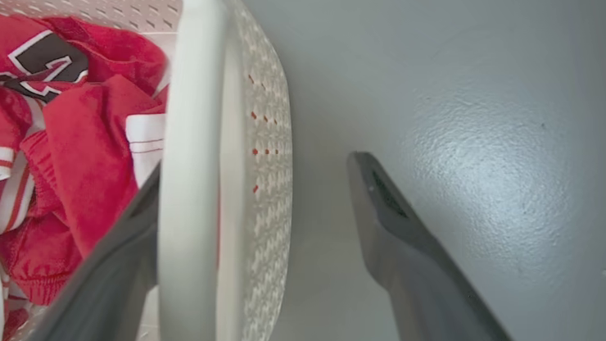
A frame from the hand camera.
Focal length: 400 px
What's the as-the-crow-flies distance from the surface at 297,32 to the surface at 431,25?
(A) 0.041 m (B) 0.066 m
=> (B) 0.066 m
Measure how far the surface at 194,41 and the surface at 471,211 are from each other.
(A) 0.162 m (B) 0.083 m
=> (A) 0.162 m
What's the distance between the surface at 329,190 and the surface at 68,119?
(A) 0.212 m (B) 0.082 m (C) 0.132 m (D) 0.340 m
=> (C) 0.132 m
